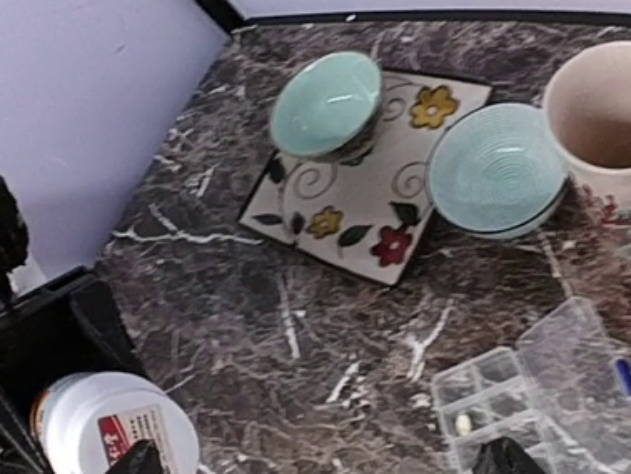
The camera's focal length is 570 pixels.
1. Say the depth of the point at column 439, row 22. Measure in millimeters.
Around 580 mm.
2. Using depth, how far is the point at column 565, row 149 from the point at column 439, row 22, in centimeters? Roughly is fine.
Around 35 cm.
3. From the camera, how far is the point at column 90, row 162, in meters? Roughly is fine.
Around 0.74 m.
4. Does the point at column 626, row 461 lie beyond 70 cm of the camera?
No.
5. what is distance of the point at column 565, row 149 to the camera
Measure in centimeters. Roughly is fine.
Around 29 cm.
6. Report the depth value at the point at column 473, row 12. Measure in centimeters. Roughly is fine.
Around 58 cm.
